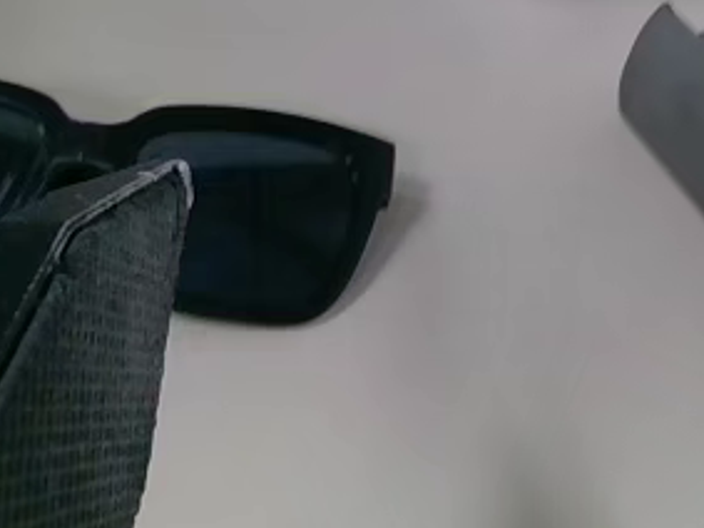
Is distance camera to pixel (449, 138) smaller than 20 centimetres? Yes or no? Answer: no
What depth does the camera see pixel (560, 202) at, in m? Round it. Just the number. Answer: 0.26
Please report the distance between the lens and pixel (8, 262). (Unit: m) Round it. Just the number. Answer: 0.07
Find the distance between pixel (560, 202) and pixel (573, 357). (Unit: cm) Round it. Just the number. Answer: 5
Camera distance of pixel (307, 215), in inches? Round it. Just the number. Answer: 9
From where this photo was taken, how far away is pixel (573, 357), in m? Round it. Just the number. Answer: 0.22
